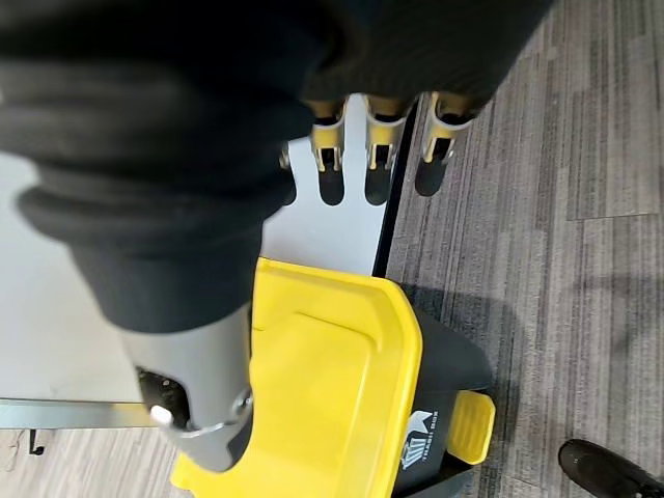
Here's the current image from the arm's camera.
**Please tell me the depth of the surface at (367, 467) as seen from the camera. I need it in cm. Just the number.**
27.7

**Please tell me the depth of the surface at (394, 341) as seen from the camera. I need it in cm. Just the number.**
30.0

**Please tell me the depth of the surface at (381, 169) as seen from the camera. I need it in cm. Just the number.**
16.1

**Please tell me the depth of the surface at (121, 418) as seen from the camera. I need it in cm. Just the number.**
41.8

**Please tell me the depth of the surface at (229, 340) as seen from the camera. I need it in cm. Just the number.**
6.1

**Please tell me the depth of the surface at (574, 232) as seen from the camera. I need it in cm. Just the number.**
63.0

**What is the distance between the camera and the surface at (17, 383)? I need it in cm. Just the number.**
34.9

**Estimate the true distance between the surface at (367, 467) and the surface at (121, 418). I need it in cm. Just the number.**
32.5

